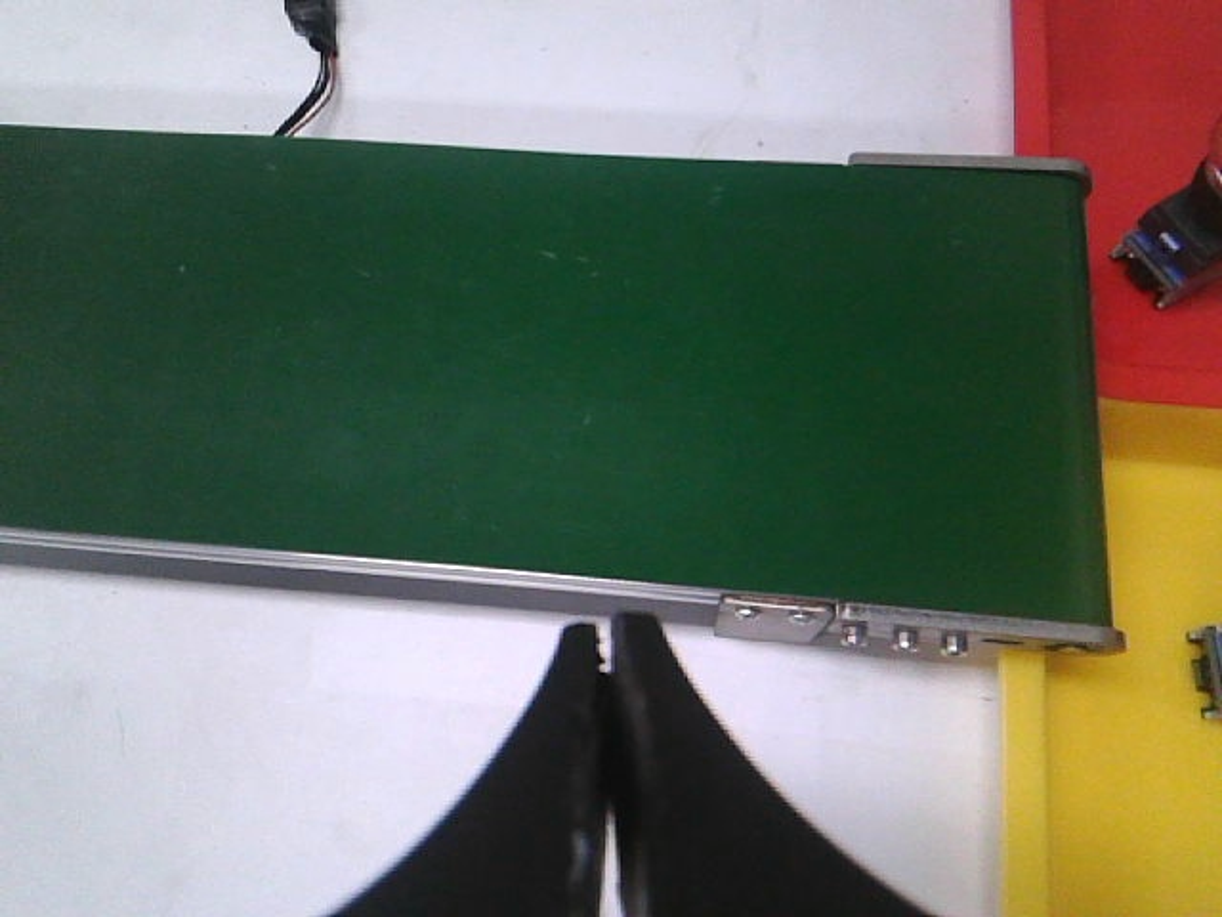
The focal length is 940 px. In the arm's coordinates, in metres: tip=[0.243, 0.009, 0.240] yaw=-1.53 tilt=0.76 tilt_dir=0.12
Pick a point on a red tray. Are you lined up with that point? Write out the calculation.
Red tray: at (1117, 81)
Going straight down, the gripper lands at: (671, 772)
Offset right in the picture ≈ 0.203 m
Offset up in the picture ≈ 0.281 m
Picture right, in the arm's axes = (cos(yaw), sin(yaw)) = (cos(-1.53), sin(-1.53)) = (0.041, -0.999)
Picture up, in the arm's axes = (-sin(yaw), cos(yaw)) = (0.999, 0.041)
Move = offset right × picture right + offset up × picture up = 0.203 × (0.041, -0.999) + 0.281 × (0.999, 0.041) = (0.289, -0.191) m
Goal = tip + move = (0.243, 0.009) + (0.289, -0.191) = (0.532, -0.182) m
Distance to move = √(0.289² + (-0.191)²) = 0.346 m
Lined up (within 0.02 m)? 0.346 ≥ 0.02, so no
